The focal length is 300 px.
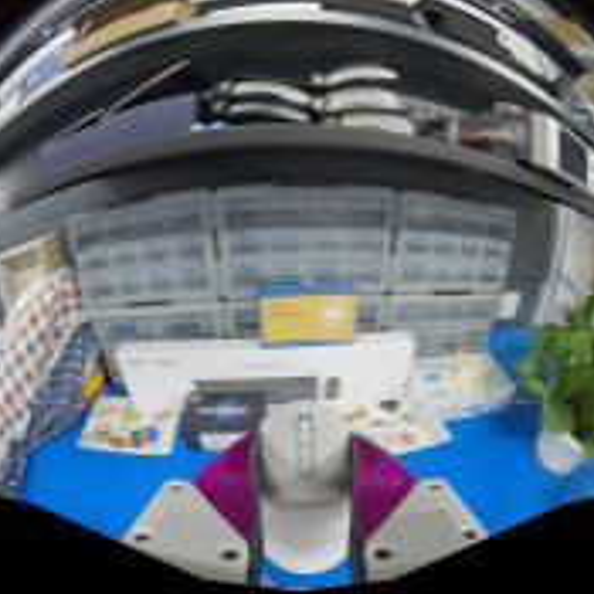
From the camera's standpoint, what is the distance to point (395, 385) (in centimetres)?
51.9

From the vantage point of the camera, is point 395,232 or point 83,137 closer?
point 83,137

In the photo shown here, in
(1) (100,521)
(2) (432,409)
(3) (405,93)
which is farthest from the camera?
(3) (405,93)

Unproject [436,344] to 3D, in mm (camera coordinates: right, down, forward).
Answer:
(294, 96, 575)

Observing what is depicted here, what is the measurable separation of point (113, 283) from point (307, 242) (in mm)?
352

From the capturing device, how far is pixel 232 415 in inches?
17.40

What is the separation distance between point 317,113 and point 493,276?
460mm

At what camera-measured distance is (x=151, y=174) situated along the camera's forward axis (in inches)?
20.92

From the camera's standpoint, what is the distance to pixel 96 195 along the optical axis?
0.53 m

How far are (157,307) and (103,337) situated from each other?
0.15 metres

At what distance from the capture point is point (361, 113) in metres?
0.36

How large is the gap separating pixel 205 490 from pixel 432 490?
82 millimetres

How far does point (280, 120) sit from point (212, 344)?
367 millimetres

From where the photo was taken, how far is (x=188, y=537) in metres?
0.06

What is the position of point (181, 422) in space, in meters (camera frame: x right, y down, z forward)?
(-0.187, 0.199, 0.422)

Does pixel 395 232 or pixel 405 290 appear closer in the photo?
pixel 395 232

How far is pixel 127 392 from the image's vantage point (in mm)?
550

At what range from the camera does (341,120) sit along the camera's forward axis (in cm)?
36.3

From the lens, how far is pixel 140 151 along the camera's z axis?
0.834 ft

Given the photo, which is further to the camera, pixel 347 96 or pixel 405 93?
pixel 405 93

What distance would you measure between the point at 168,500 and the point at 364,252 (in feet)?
1.49

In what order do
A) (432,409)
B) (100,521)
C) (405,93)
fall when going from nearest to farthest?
(100,521)
(432,409)
(405,93)

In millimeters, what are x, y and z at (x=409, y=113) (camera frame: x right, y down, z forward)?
(167, -282, 362)
